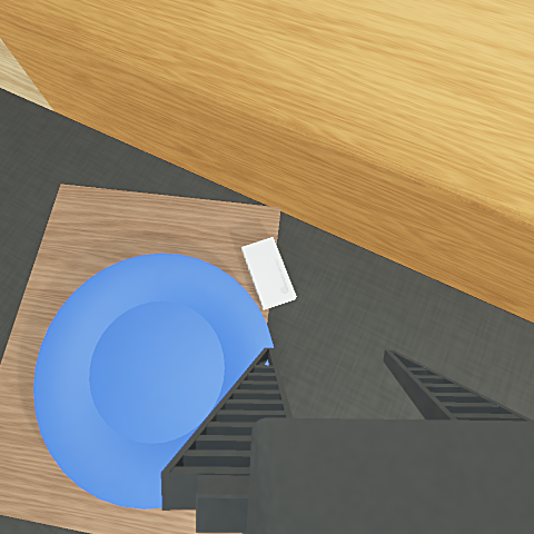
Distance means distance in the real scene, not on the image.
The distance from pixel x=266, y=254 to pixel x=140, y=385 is 20.9 cm.
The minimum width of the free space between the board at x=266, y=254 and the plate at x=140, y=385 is 0.5 cm.
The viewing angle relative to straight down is 18 degrees.
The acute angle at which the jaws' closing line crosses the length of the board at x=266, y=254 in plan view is 71 degrees.
